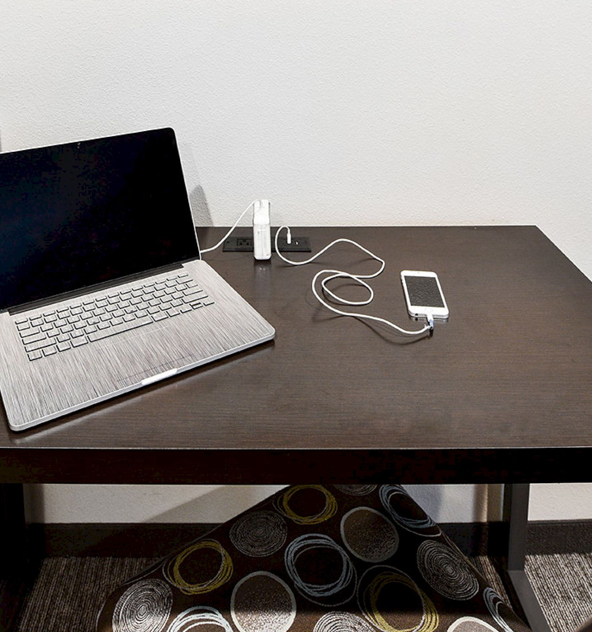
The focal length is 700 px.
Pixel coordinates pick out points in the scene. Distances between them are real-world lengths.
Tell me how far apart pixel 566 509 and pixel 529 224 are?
0.65 metres

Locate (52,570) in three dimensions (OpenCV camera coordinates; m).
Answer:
(-0.52, 0.55, 1.48)

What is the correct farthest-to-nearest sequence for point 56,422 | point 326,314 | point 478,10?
point 478,10, point 326,314, point 56,422

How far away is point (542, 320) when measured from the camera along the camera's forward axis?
0.93m

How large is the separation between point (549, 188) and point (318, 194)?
0.41 metres

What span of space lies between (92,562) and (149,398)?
2.97 feet

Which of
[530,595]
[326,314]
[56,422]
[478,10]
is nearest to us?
[56,422]

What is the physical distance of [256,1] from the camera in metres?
1.11

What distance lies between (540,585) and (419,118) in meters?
0.99

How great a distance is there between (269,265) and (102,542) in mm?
788

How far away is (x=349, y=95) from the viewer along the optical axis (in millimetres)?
1164

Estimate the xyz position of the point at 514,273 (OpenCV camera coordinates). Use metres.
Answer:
(0.33, -0.06, 1.07)

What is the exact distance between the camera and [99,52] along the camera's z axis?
113cm

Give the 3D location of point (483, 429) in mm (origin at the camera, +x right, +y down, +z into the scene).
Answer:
(192, 117, 715)

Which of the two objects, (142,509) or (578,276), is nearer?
(578,276)

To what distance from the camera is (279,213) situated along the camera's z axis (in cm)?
124

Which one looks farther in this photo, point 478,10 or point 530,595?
point 530,595

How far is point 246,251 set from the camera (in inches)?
44.8

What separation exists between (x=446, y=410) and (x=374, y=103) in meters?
0.62

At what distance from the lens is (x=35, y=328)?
2.79ft

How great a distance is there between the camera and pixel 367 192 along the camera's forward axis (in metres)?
1.23

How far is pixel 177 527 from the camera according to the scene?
4.86 ft

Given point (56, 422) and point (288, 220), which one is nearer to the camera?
point (56, 422)
